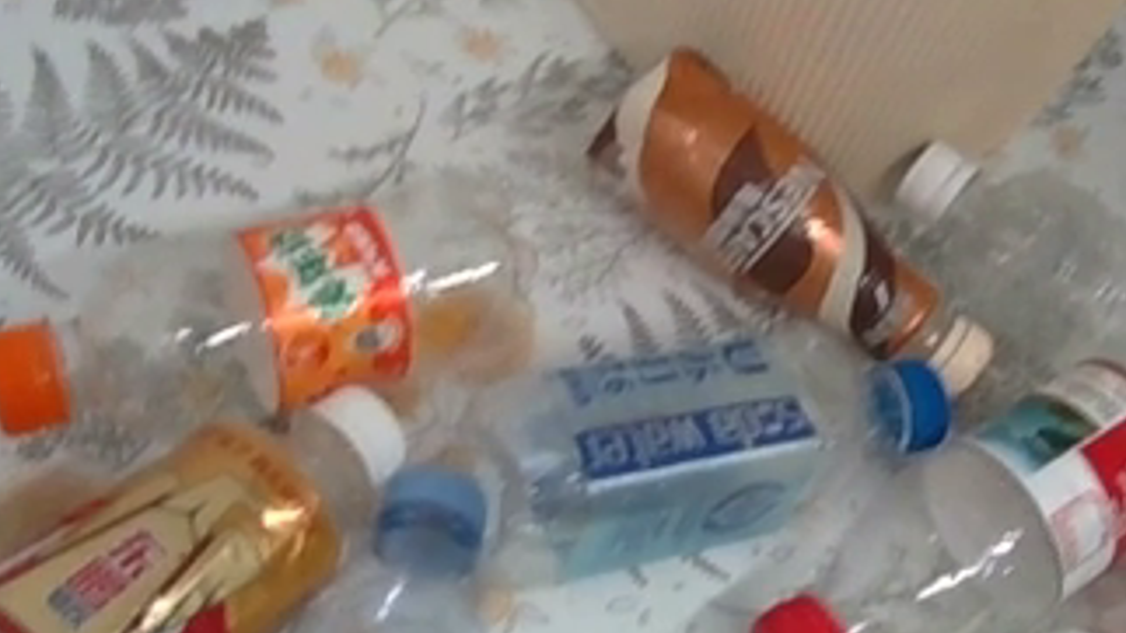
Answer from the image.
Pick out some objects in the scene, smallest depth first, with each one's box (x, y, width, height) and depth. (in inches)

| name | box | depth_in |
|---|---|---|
| bottle with purple label | [448, 322, 503, 262] | 15.6 |
| clear bottle white cap | [308, 388, 101, 98] | 15.7 |
| clear bottle blue cap | [374, 465, 116, 88] | 15.8 |
| clear bottle blue cap | [871, 360, 80, 95] | 18.3 |
| clear bottle white cap | [923, 315, 70, 84] | 19.8 |
| clear bottle white cap | [892, 140, 87, 80] | 21.1 |

